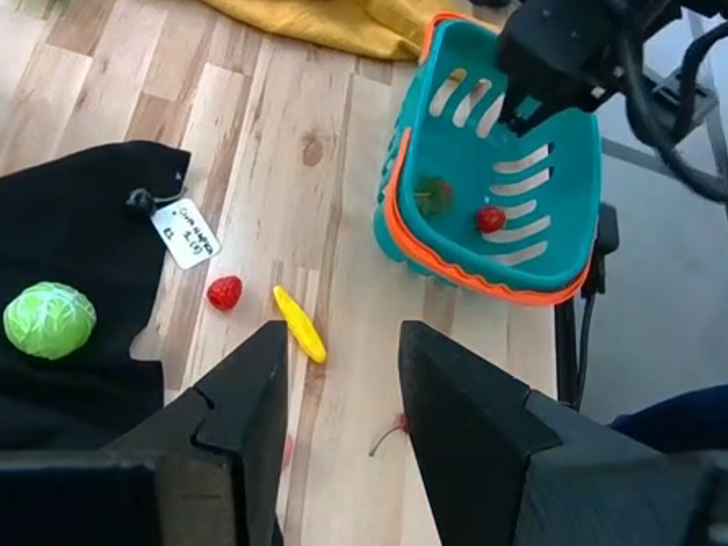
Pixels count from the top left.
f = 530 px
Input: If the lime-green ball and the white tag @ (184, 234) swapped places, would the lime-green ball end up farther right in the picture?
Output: Yes.
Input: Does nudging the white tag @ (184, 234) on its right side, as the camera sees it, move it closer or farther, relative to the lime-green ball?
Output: Closer.
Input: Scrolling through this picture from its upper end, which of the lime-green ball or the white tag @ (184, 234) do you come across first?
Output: The white tag.
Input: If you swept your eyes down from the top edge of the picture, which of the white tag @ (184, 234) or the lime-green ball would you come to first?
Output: The white tag.
